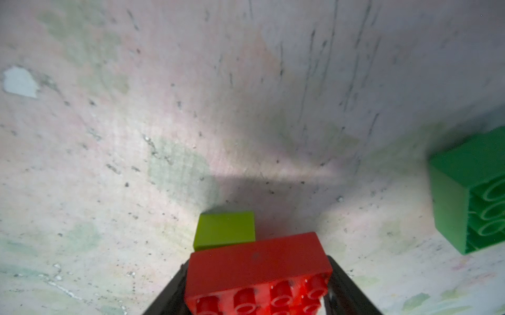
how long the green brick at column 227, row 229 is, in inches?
1 inch
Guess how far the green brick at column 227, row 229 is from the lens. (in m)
0.09 metres
